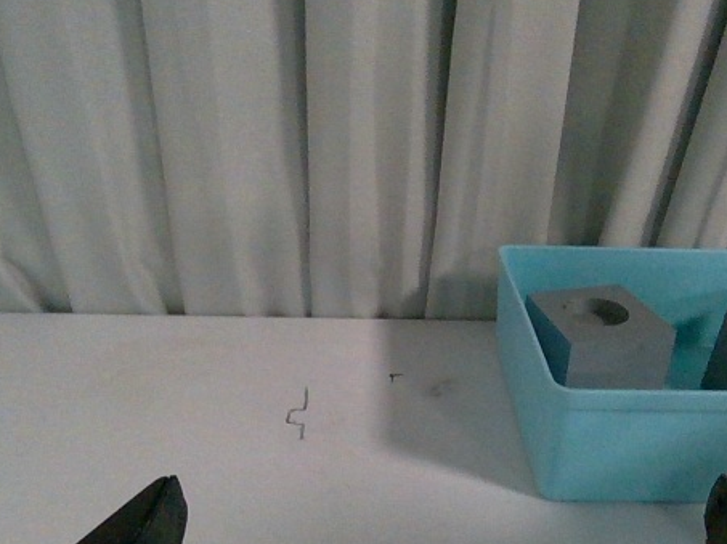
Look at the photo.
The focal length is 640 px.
Estimate the left/right move needed to align the gripper with the gray cube at (604, 339). Measure in centimetres. Count right as positive.
Answer:
+16.7
you're the gripper. is the box at (596, 443) less than 86 centimeters from your fingertips?
Answer:
yes
Could you estimate how far the gray cube at (604, 339) is from the camera? Measure in centimetres.
Answer:
48.6
